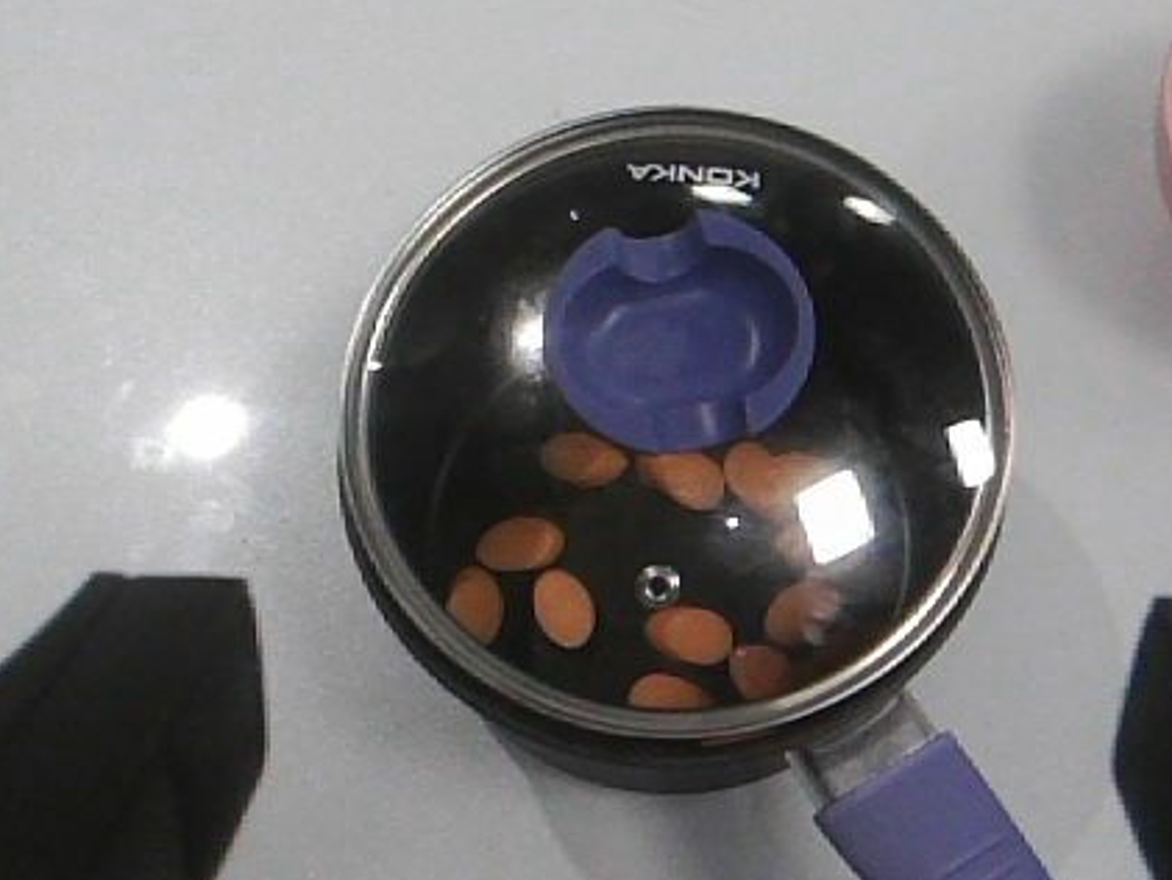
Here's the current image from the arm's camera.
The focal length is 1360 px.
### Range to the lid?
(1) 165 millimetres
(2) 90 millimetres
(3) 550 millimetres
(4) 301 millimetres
(4) 301 millimetres

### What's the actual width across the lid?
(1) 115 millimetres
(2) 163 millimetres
(2) 163 millimetres

